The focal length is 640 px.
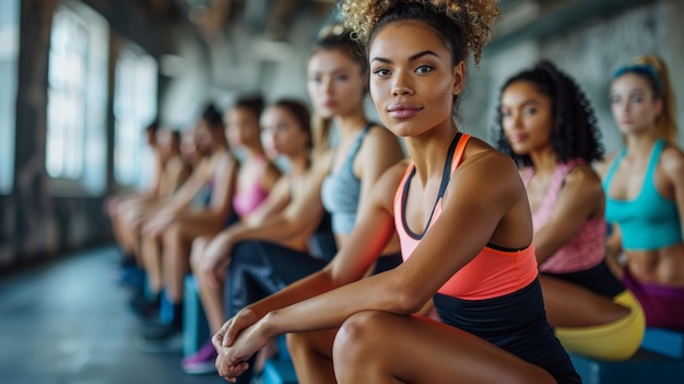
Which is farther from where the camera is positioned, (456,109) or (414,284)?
(456,109)

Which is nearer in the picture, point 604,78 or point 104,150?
point 604,78

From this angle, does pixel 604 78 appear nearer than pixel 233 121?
No

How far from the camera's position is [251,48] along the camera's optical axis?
1048cm

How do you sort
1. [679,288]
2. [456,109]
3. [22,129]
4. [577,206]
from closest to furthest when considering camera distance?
[456,109] < [577,206] < [679,288] < [22,129]

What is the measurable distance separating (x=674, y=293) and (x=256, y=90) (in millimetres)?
9109

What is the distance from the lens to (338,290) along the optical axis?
1.09 metres

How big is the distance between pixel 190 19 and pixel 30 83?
491cm

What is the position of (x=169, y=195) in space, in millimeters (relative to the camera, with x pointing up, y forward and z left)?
(-25, 4824, 1298)

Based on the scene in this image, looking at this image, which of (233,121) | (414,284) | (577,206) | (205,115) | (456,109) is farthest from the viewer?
(205,115)

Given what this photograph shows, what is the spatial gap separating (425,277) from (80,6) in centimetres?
732

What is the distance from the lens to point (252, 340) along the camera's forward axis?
1.15 m

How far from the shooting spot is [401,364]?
101 cm

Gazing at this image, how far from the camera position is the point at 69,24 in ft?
24.2

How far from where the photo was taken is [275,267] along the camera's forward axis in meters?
1.84

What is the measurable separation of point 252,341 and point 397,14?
0.67 metres

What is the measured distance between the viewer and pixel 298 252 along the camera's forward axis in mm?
1898

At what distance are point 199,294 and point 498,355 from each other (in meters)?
1.86

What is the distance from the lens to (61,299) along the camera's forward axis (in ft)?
13.9

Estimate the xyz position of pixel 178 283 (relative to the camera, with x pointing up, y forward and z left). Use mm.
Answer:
(-459, 3197, 817)

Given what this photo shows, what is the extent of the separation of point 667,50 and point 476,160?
10.8ft

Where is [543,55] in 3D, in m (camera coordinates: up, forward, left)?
(1.17, 5.46, -1.72)

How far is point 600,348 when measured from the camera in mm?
1651
